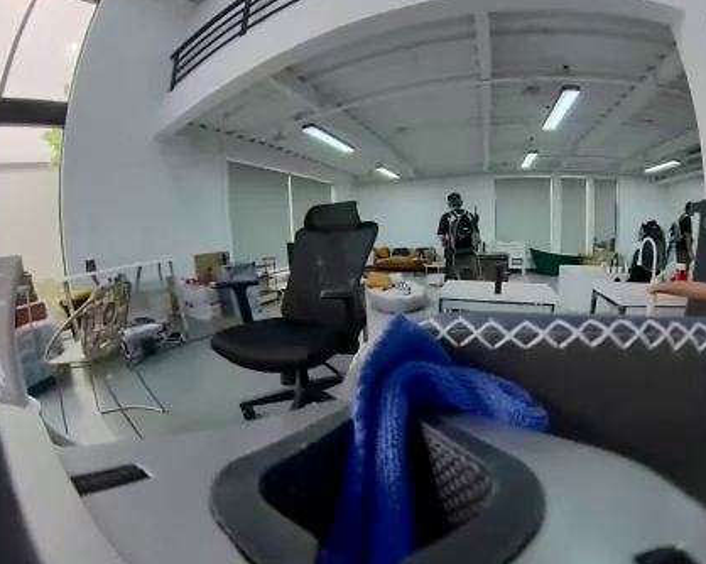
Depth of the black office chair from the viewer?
Roughly 135 cm.
